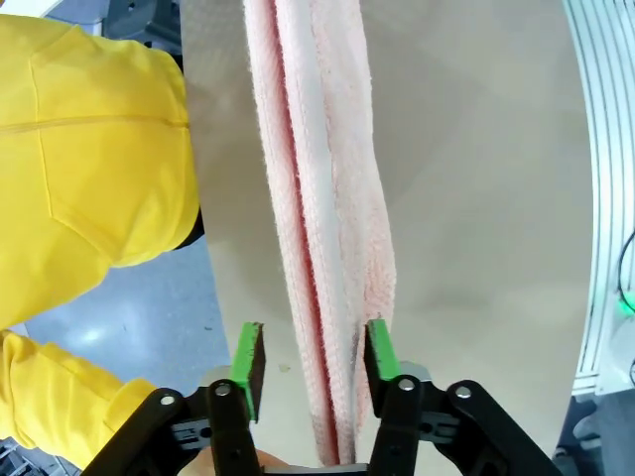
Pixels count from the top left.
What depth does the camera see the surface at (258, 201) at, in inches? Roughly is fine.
I'd say 21 in.
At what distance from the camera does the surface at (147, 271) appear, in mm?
The camera is 1709 mm from the surface at (147, 271).
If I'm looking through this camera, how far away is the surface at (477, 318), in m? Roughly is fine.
It's 0.48 m away.
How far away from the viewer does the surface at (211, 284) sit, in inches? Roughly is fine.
The depth is 63 in.
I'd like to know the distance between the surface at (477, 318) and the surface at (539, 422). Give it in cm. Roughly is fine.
It comes to 26 cm.
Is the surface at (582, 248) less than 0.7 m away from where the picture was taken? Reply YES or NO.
YES
